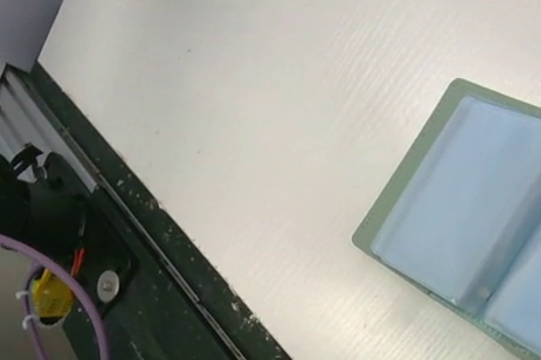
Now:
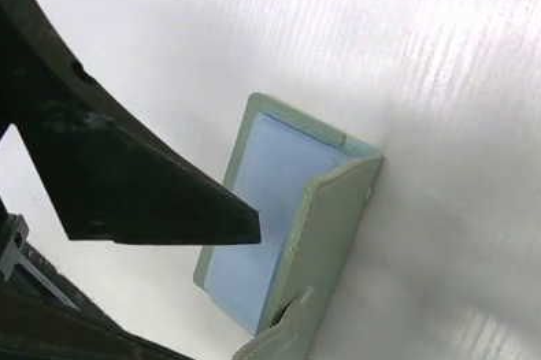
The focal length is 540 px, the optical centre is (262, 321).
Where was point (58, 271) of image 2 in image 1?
[160, 205]
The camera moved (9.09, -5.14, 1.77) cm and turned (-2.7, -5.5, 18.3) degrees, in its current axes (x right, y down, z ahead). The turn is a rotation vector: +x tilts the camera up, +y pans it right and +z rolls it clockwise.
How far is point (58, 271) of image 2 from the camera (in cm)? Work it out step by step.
Match in image 1: (160, 205)
Lens distortion: small
With the camera's turn undone = (160, 205) rotated by (2.7, 5.5, -18.3) degrees = (176, 210)
Parallax in x = 176 - 58 = 118 px
Pixels from centre = 176 - 262 = -86 px
Depth = (focal length · move right - pixels from centre · move ahead) / parallax = (540 · 9.09 - (-86) · 1.77) / 118 = (4908.6 - (-152.22)) / 118 = 5060.82 / 118 = 42.9 cm
